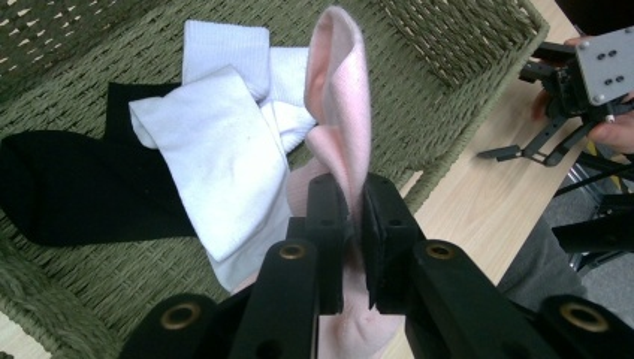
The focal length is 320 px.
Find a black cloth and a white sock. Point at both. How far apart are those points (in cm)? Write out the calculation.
Black cloth: pixel (88, 192), depth: about 22.6 cm
White sock: pixel (208, 129), depth: about 24.4 cm
Offset in the image plane: about 9.1 cm
Depth offset = 24.4 - 22.6 = 1.8 cm
Distance = sqrt(offset in the image plane^2 + depth offset^2) = sqrt(9.1^2 + 1.8^2) = 9.3 cm
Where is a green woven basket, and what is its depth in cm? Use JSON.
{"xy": [450, 48], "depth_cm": 31.6}
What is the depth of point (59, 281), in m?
0.223
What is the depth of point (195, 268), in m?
0.252
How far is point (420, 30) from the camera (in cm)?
32.5
